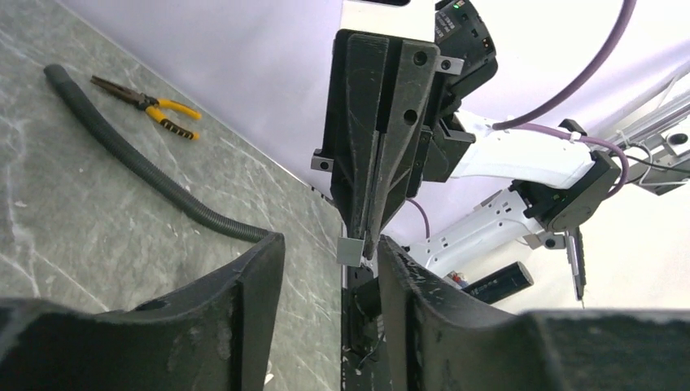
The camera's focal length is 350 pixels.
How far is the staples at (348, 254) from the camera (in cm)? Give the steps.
Actual size ≈ 1.4 cm
Edges: (347, 266), (351, 238)
Size in the image = √((351 - 347)² + (266 - 238)²) = 28 px
Distance = focal length × actual size / size in the image = 350 × 1.4 / 28 = 17.5 cm
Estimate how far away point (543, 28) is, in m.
0.612
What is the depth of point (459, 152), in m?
0.343
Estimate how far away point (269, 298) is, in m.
0.130
